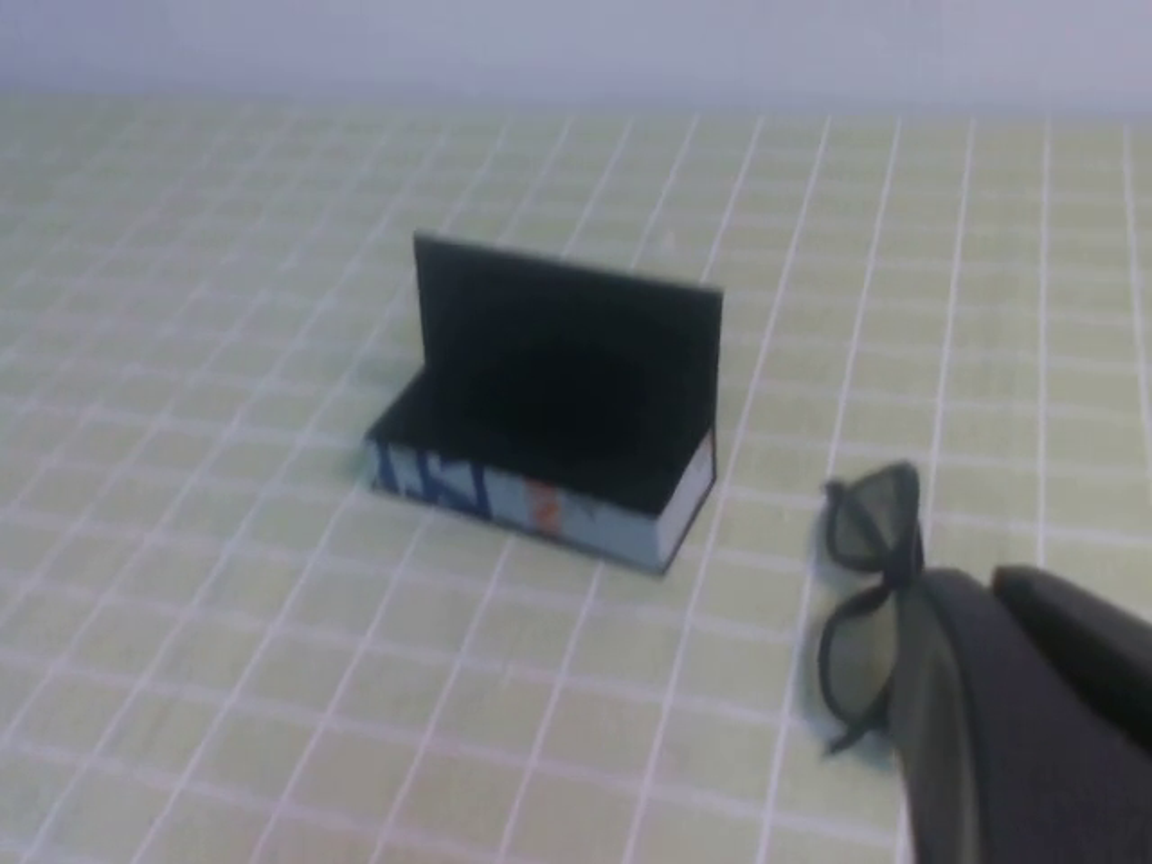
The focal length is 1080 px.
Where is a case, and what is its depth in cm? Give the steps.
Pixel: (558, 389)
Edge pixels: (421, 367), (715, 440)
Size in pixels = √((715 − 421)² + (440 − 367)²) = 303 px
Physical size ≈ 15.8 cm
Depth = focal length × physical size / size in pixels = 1080 × 15.8 / 303 = 56.3 cm
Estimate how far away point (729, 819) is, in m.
0.409
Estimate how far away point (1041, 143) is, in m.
0.710
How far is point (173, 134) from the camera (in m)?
0.824
